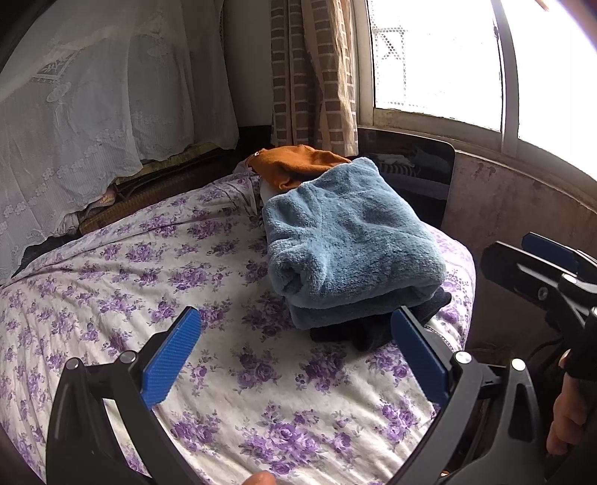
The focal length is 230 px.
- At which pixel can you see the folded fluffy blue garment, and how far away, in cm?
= x=347, y=243, 23.5 centimetres
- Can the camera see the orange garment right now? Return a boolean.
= true
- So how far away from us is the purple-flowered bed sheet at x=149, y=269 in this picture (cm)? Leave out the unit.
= 36.4
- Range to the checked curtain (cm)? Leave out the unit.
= 53.6
